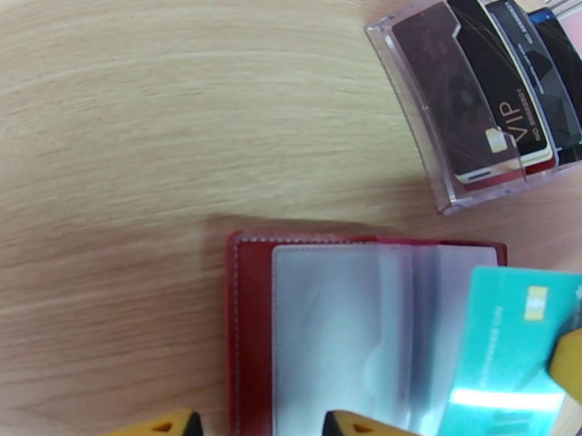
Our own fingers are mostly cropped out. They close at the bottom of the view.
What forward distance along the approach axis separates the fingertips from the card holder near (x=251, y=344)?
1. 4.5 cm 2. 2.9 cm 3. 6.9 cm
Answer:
2
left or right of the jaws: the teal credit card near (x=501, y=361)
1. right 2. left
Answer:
1
